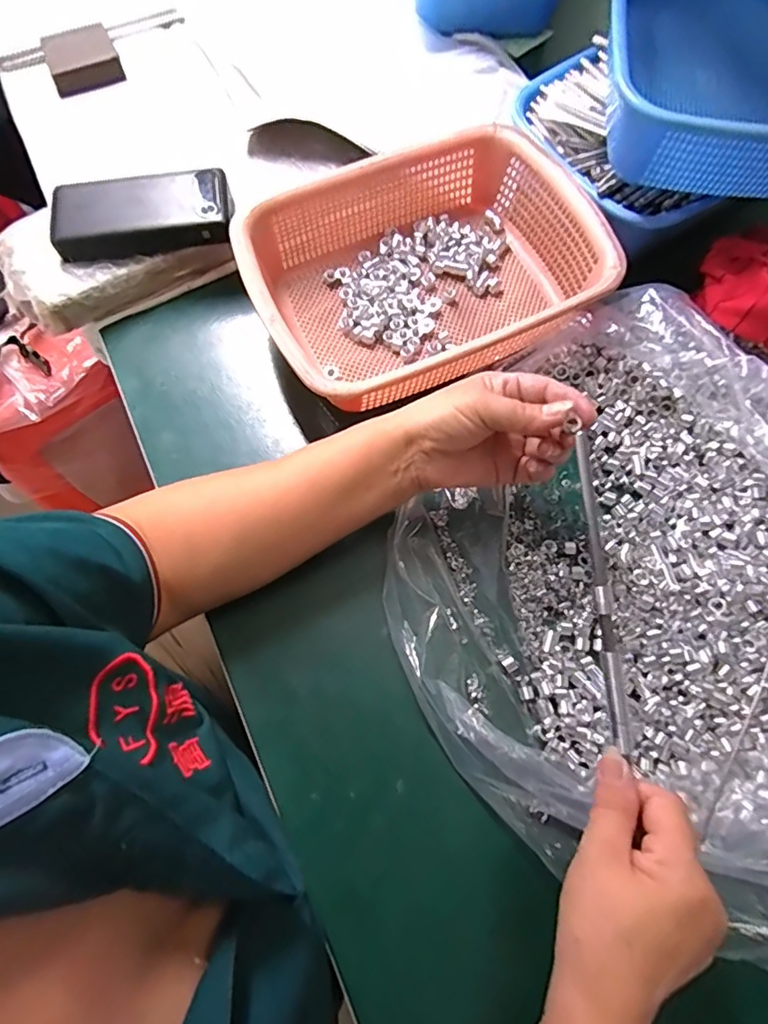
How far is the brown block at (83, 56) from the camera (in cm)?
61.2
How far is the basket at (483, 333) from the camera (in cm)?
47.3
